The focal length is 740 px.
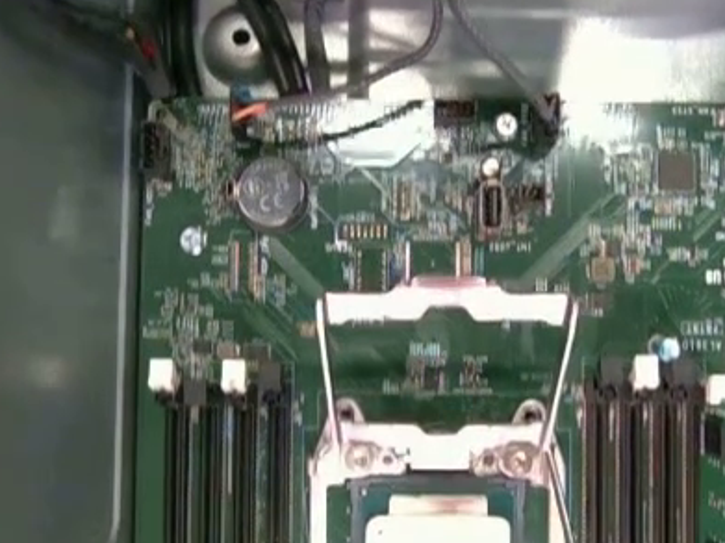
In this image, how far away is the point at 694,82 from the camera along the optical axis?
0.772 feet

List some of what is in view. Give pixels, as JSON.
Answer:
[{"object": "cpu cover", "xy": [447, 303]}]

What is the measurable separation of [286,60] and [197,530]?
0.489ft

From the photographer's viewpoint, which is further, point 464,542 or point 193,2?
point 193,2

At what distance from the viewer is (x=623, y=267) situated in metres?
0.22

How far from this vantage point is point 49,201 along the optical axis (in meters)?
0.18

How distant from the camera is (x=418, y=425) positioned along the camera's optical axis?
8.52 inches

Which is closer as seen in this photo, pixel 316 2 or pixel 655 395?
pixel 655 395

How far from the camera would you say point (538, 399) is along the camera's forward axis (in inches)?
8.47

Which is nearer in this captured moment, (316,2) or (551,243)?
(551,243)

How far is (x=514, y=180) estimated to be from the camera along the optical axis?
0.22 m

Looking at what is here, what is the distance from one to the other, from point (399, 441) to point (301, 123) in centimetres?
10.1

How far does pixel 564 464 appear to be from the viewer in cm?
21.1

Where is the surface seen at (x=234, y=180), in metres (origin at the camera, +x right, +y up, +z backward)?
(-0.038, 0.027, -0.225)

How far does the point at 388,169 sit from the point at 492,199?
0.04 m

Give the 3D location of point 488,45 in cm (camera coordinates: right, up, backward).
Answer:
(4.0, 7.0, -23.1)

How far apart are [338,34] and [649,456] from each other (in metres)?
0.17

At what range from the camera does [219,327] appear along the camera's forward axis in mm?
224
